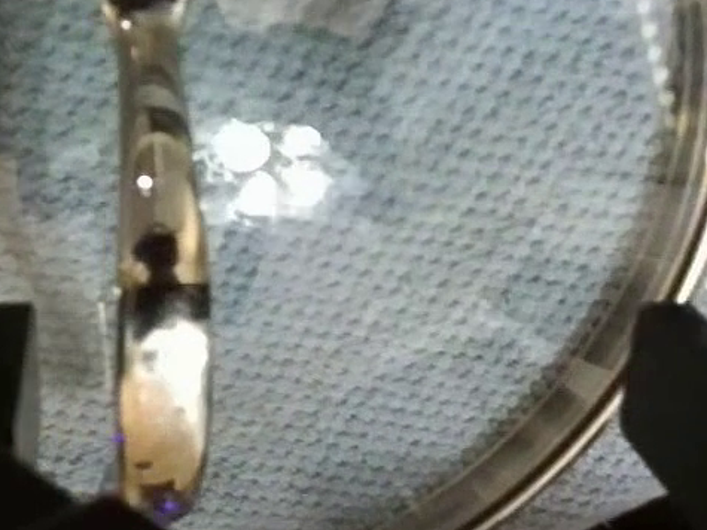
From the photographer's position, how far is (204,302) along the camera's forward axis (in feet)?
0.540

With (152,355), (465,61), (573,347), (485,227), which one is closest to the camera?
(152,355)

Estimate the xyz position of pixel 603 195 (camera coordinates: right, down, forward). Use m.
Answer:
(0.053, -0.015, 0.254)

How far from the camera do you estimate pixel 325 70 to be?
8.72 inches

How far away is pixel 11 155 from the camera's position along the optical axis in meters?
0.212

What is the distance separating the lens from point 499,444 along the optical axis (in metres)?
0.284

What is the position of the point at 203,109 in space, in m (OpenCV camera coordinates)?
(-0.030, -0.031, 0.219)

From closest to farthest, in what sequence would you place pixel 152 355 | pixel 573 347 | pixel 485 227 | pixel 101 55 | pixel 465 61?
pixel 152 355 < pixel 101 55 < pixel 465 61 < pixel 485 227 < pixel 573 347

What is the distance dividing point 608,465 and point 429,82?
0.389 feet

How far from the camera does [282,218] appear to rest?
0.237 metres

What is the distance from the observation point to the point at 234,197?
23.1 cm

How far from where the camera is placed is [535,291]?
0.863ft

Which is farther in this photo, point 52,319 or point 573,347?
point 573,347

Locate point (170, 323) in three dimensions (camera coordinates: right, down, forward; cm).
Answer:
(-2.7, 0.9, 16.1)

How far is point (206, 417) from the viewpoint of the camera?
17.0 cm

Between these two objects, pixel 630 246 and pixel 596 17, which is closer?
pixel 596 17

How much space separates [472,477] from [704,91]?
0.108 m

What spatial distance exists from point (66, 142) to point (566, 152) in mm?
106

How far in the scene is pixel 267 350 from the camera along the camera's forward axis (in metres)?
0.255

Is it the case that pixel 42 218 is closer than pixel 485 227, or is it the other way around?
pixel 42 218

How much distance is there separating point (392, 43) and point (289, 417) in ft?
0.311

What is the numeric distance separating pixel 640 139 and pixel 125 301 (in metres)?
0.132
